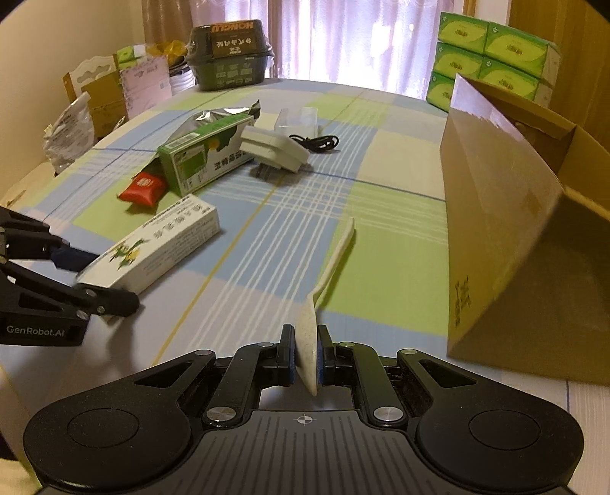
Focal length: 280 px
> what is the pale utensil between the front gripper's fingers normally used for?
eating or scooping food
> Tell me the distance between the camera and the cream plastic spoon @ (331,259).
About 214 mm.
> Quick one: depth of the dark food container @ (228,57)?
I'd estimate 502 mm.
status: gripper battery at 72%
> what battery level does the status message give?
the gripper battery is at 72%.
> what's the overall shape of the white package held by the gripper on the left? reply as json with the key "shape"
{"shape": "rectangular box"}
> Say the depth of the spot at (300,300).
The spot at (300,300) sits about 195 mm away.
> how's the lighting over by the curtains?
it's bright there, with daylight coming through the sheer curtains.
